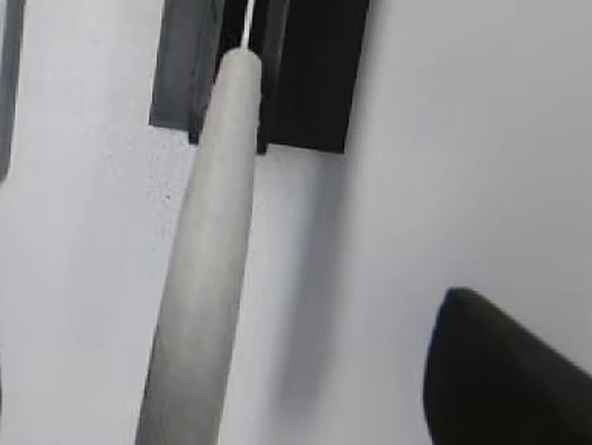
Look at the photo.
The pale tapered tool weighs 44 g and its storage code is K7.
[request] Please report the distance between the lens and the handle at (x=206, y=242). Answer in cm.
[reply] About 16.2 centimetres.
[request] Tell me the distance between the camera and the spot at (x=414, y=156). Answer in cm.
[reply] Somewhere near 30.6 centimetres.
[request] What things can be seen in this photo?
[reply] A pale grey tapered handle with a thin shaft, a black holder, a blurry dark shape and a grey strip on a white surface.
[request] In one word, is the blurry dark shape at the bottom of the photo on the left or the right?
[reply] Right
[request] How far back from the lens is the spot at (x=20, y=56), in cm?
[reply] Maybe 29.5 centimetres.
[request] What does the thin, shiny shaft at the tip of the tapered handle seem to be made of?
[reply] Probably metal
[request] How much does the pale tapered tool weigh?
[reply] 44 g
